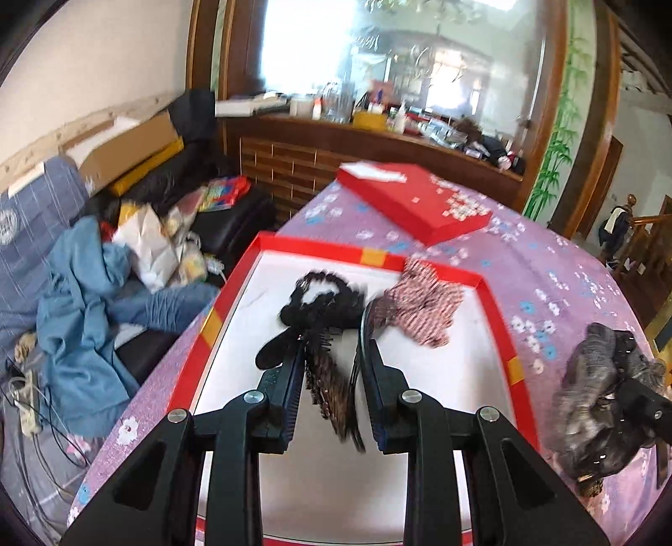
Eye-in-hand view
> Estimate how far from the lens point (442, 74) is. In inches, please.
25.4 inches
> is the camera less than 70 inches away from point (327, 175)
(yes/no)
Yes
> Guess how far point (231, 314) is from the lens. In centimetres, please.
21.2 centimetres
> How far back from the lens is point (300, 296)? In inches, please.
9.2 inches
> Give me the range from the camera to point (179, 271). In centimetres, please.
67.9 centimetres
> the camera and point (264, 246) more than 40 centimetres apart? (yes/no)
No
